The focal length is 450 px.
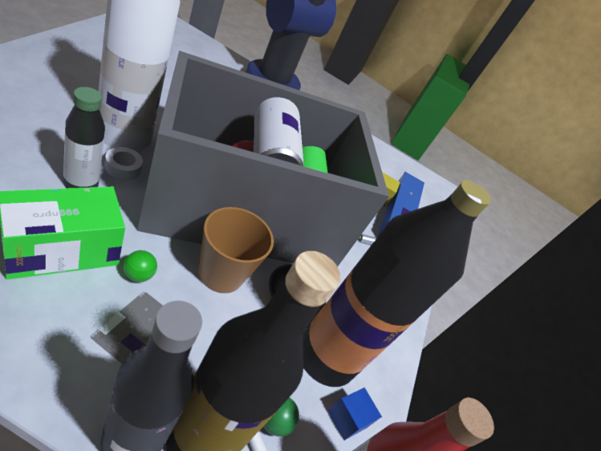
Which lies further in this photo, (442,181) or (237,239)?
(442,181)

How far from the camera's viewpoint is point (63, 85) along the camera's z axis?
0.760m

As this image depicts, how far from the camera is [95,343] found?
497mm

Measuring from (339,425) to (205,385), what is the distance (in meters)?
0.251

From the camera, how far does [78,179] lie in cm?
60.3

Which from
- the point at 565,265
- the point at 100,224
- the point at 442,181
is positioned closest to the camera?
the point at 100,224

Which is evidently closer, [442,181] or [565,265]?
[565,265]

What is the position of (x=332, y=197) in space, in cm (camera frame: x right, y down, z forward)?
(4.2, -3.6, 59.7)

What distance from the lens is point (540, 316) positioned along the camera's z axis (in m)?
0.915

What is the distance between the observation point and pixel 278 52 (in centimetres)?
93.1

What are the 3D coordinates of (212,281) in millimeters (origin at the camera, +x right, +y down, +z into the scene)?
(-114, 72, 585)

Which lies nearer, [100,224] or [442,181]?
[100,224]

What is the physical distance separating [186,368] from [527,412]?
2.251 feet

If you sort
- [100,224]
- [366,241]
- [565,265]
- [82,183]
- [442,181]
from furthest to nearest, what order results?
[442,181], [565,265], [366,241], [82,183], [100,224]

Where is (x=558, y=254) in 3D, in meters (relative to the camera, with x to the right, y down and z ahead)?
(0.558, 0.064, 0.989)

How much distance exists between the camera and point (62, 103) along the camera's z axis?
73.0 cm

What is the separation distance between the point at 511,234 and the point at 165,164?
2.292 m

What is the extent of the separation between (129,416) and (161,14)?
475 mm

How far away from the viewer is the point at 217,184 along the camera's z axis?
56.8cm

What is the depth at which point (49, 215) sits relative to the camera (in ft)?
1.619

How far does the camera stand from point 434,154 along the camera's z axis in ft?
8.894

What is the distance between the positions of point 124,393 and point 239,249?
314 mm

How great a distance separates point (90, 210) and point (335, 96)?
2.362 metres
